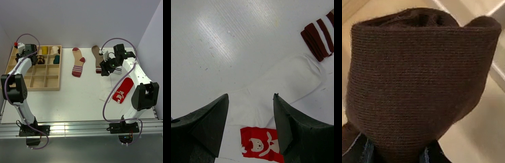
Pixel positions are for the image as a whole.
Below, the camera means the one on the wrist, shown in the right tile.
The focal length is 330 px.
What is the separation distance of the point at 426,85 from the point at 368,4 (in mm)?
236

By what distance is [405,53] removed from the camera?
104mm

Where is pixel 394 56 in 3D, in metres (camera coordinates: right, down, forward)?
(-0.009, -0.008, 0.104)

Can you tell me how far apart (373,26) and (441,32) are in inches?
1.10

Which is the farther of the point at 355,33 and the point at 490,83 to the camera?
the point at 490,83

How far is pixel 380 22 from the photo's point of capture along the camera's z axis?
121mm

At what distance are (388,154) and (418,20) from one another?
5.2 centimetres

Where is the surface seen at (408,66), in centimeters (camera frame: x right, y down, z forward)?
(-0.5, -0.5, 10.5)

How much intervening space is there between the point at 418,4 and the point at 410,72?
0.701ft

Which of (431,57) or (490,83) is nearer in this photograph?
(431,57)

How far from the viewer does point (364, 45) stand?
10.6 cm

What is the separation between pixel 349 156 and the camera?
10.0cm

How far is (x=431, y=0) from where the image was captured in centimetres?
26.5

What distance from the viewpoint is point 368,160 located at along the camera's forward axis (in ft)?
0.327

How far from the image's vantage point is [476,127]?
269 mm

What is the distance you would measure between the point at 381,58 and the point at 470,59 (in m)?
0.029

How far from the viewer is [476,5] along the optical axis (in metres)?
0.294

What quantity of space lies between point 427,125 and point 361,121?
0.075 ft

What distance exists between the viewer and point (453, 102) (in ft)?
0.367

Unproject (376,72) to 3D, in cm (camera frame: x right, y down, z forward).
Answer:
(-1.5, -0.3, 10.6)
